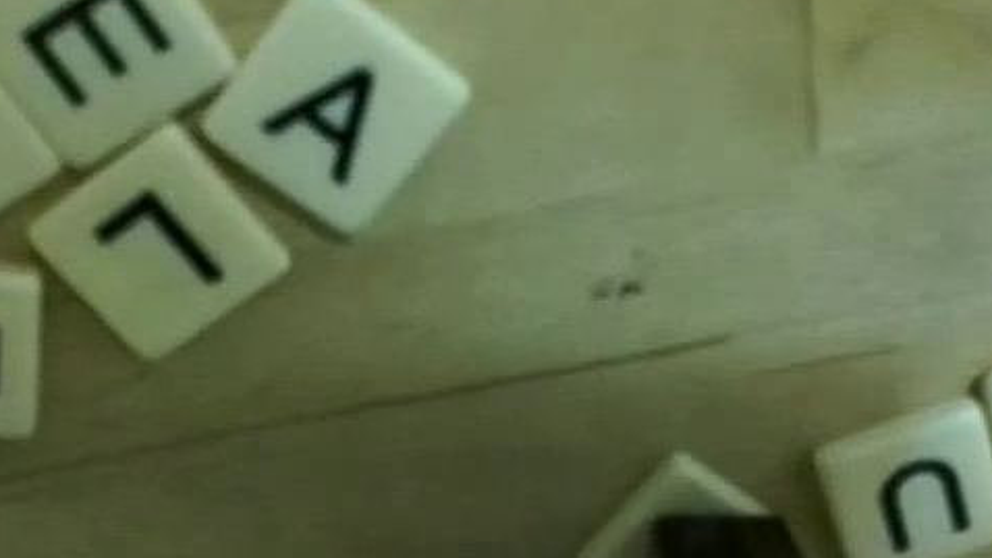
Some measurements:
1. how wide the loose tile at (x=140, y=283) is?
19 millimetres
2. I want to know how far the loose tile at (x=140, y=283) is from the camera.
150 millimetres
